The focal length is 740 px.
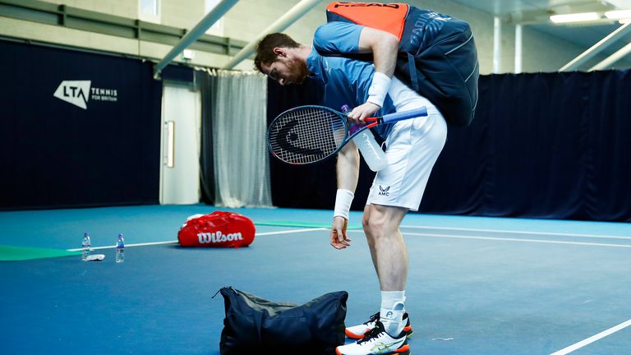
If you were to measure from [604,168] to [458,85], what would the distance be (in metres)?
8.42

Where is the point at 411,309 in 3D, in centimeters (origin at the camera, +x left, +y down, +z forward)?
(-50, 68, 383)

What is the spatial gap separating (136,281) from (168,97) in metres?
9.13

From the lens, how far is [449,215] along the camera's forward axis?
457 inches

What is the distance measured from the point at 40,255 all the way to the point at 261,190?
730 centimetres

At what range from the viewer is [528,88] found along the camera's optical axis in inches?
437

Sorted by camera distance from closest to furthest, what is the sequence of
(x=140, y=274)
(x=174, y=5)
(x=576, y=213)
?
(x=140, y=274), (x=576, y=213), (x=174, y=5)

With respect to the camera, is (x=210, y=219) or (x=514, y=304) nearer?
(x=514, y=304)

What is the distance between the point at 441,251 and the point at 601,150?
517 cm

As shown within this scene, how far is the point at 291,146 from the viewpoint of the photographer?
130 inches

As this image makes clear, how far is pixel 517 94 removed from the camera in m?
11.2

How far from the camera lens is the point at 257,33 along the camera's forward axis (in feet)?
45.8

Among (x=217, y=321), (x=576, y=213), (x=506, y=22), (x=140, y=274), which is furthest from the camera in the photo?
(x=506, y=22)

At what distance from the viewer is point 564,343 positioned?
10.1ft

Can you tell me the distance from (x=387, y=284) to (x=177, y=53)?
9.74 metres

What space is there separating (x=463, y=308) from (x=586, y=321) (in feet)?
2.01

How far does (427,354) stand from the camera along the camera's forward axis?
2.92m

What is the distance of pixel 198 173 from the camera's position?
13.8 meters

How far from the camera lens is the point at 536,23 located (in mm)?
16875

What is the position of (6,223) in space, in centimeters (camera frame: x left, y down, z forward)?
(366, 55, 876)

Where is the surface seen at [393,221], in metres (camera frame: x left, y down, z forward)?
(-0.31, 0.18, 2.95)

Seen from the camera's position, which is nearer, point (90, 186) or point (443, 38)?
point (443, 38)

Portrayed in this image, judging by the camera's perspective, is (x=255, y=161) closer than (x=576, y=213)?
No
